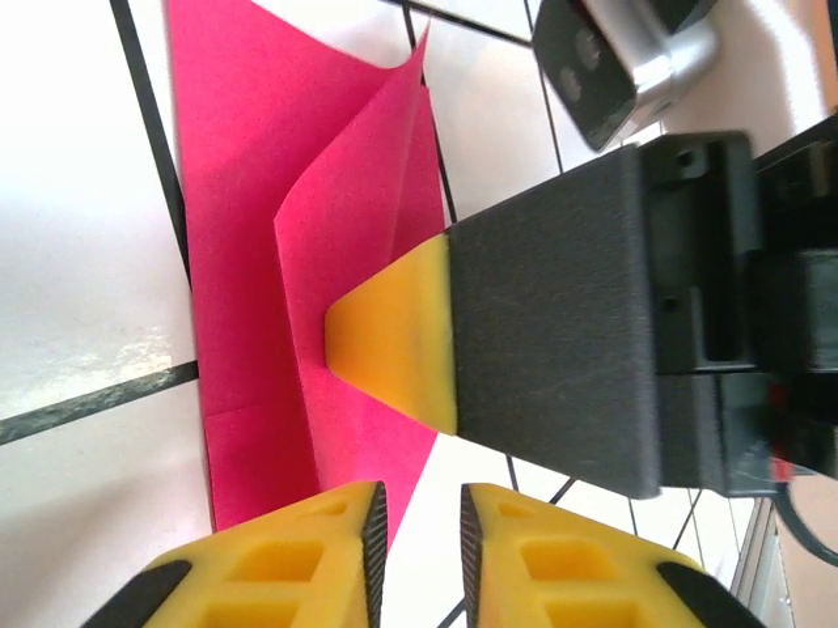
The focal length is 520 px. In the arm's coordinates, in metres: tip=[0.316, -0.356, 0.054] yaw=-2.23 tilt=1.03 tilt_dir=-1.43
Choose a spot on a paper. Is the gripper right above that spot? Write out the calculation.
Paper: pixel (236, 196)
Spot straight below the gripper: (278, 485)
Gap right in the picture ~ -0.017 m
Gap up in the picture ~ 0.068 m
Picture right, in the arm's axes = (cos(yaw), sin(yaw)) = (cos(-2.23), sin(-2.23)) = (-0.612, -0.790)
Picture up, in the arm's axes = (-sin(yaw), cos(yaw)) = (0.790, -0.612)
Move = gap right * picture right + gap up * picture up = -0.017 * (-0.612, -0.790) + 0.068 * (0.790, -0.612) = (0.064, -0.028) m
New position = tip + move = (0.316, -0.356) + (0.064, -0.028) = (0.380, -0.384) m
Length of the move = sqrt(0.064**2 + (-0.028)**2) = 0.070 m
Lined up (within 0.02 m)? 0.070 >= 0.02, so no
